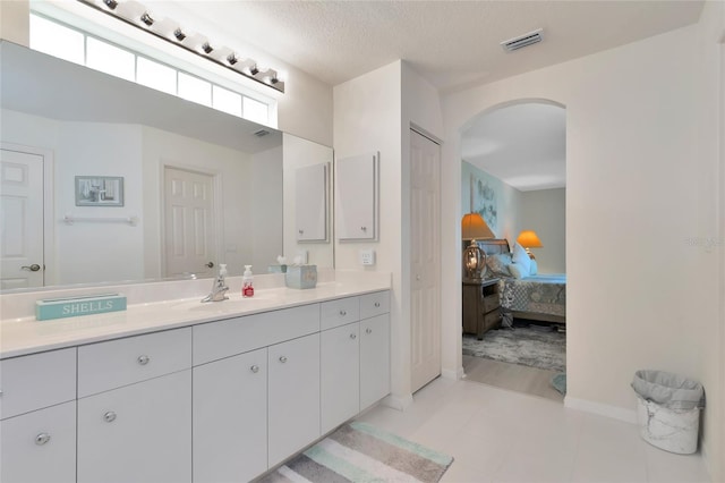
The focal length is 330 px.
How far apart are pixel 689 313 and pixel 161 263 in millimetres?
3072

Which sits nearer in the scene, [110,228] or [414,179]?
[110,228]

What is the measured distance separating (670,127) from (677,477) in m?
1.96

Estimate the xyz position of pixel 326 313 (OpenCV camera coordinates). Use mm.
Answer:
(-202, 408, 1890)

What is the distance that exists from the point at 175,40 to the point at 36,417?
1.87 metres

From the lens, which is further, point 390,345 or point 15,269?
point 390,345

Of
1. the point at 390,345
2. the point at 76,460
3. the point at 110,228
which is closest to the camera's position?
the point at 76,460

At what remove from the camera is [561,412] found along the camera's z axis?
2.30m

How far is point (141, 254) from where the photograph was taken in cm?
171

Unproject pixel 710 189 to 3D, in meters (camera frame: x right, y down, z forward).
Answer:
(1.83, -0.27, 1.75)

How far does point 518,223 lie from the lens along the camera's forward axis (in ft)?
25.3

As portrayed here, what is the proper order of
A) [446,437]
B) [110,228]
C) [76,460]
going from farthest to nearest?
1. [446,437]
2. [110,228]
3. [76,460]

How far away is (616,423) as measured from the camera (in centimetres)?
216

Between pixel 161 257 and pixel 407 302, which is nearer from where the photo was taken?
pixel 161 257

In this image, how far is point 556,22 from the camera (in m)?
1.95

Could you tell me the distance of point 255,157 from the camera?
2258mm

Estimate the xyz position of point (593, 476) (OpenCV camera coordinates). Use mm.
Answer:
(1146, 1169, 1658)

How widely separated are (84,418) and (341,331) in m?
1.20

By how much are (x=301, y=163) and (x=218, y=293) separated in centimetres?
118

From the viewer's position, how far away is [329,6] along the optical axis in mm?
1800

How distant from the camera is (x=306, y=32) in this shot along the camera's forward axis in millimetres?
2023

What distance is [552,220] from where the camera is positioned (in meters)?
7.64

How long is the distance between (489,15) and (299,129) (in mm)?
1402
